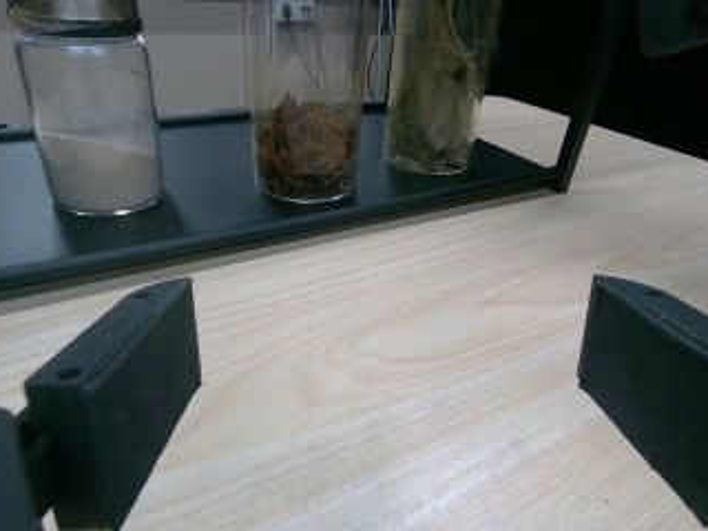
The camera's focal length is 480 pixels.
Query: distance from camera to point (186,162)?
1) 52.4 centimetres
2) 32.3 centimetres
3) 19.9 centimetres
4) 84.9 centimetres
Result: 2)
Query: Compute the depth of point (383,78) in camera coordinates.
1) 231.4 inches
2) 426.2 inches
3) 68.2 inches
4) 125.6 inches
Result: 3)
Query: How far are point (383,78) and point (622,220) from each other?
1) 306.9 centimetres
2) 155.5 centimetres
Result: 2)
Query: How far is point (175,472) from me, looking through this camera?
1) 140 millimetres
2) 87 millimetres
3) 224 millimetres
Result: 1)
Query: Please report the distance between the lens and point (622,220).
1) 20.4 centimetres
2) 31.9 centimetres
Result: 2)
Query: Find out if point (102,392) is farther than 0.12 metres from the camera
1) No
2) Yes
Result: 1)
